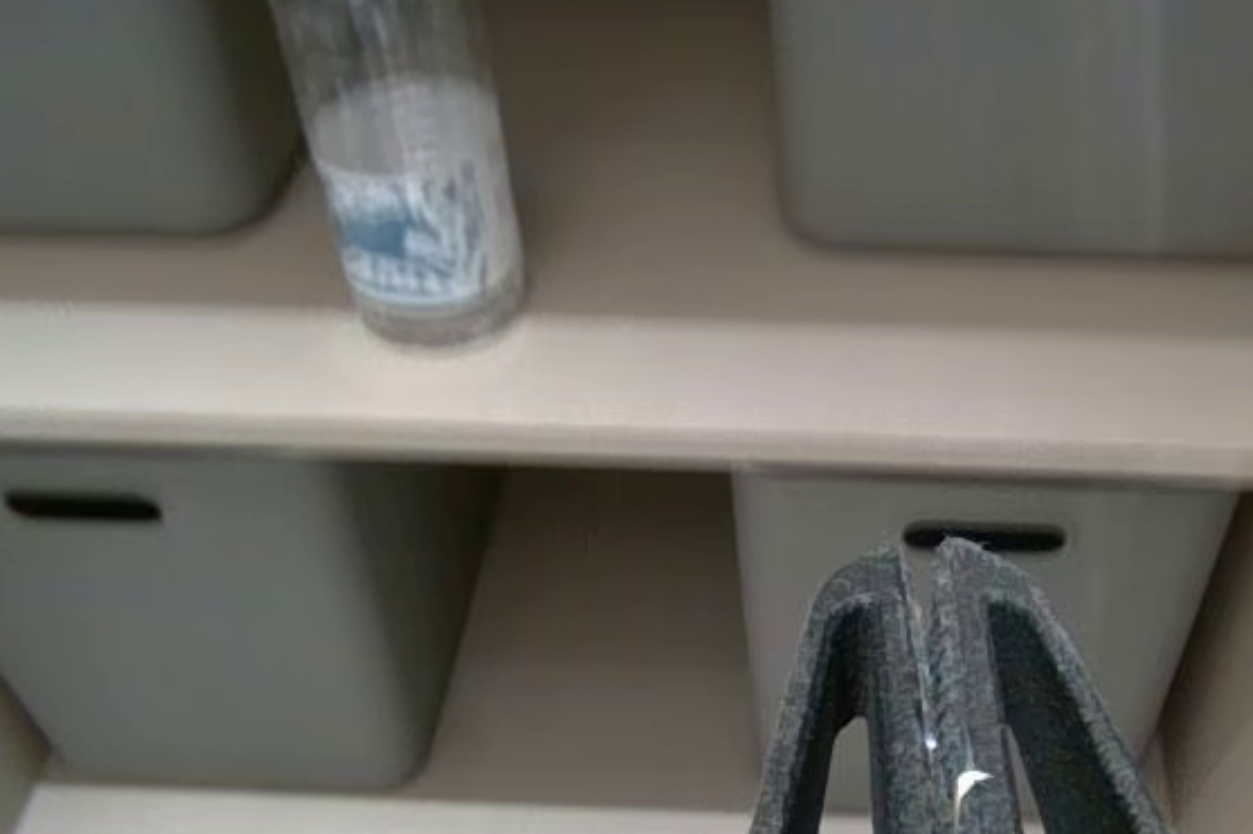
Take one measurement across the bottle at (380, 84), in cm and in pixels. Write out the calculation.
Physical size: about 6.6 cm
Opposite edges: (298, 98), (487, 67)
Size in pixels = sqrt((487 - 298)^2 + (98 - 67)^2) = 192 px
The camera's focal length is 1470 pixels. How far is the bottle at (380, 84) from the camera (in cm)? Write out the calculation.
Distance from the camera = focal length * physical size / size in pixels = 1470 * 6.6 / 192 = 50.5 cm
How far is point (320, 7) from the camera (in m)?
0.491
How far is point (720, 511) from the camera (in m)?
1.107
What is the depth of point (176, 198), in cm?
61.1
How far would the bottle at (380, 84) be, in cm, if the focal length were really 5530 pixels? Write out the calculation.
Distance from the camera = focal length * physical size / size in pixels = 5530 * 6.6 / 192 = 190.1 cm
